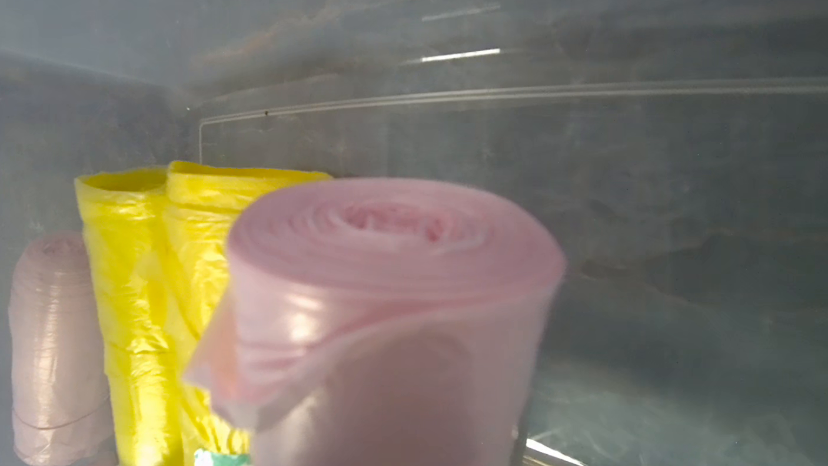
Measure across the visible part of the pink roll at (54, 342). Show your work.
True span ≈ 13.4 cm
Edge pixels: (45, 236), (66, 465)
Span in pixels = sqrt((66 - 45)^2 + (465 - 236)^2) = 230 px
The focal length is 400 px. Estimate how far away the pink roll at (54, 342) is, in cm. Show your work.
Depth = focal length * true span / span in pixels = 400 * 13.4 / 230 = 23.3 cm
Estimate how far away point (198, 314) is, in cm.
11.8
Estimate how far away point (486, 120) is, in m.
0.11
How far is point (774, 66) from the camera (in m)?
0.08
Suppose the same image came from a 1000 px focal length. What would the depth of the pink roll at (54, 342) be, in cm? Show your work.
Depth = focal length * true span / span in pixels = 1000 * 13.4 / 230 = 58.3 cm
